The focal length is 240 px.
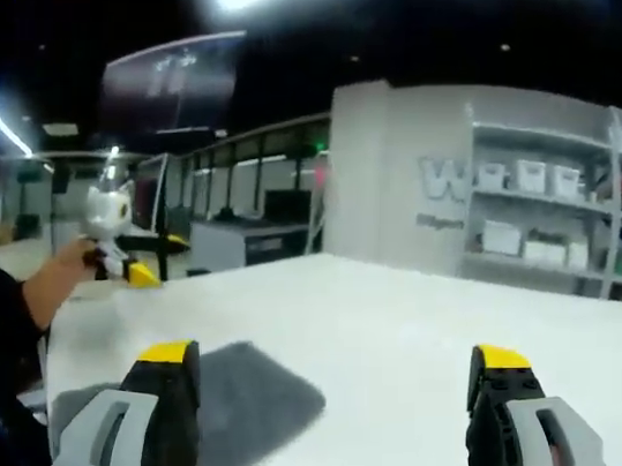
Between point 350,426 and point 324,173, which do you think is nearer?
point 350,426

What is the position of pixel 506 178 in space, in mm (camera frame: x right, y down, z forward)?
(1737, -504, 1649)

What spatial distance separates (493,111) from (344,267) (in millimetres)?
2625

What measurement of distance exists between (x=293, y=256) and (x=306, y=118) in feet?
8.052

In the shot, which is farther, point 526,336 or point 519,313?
point 519,313

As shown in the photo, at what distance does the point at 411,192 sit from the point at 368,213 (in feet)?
1.890

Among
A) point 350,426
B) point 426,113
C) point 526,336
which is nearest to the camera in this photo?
point 350,426

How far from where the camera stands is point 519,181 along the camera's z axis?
140.7cm

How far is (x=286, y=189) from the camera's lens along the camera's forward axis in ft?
13.810

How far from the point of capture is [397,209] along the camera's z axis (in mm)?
2784

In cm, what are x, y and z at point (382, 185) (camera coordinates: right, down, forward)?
(83.8, -56.7, 276.5)

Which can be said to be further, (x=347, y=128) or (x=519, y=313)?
(x=347, y=128)

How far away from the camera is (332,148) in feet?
9.874

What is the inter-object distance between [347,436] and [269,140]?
15.962ft

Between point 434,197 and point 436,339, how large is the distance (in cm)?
246.6

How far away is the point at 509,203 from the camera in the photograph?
1936mm

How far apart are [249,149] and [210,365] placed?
5067 millimetres

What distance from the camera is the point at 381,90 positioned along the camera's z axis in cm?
256.0

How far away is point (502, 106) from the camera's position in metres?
1.870

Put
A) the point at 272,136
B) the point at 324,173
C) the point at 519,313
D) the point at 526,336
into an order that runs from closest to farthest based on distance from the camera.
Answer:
the point at 526,336 → the point at 519,313 → the point at 324,173 → the point at 272,136

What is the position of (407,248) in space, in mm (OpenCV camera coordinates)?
(1145, 185, 2741)

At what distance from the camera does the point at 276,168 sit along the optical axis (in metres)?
4.495

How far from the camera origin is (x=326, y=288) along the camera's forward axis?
73.3 centimetres
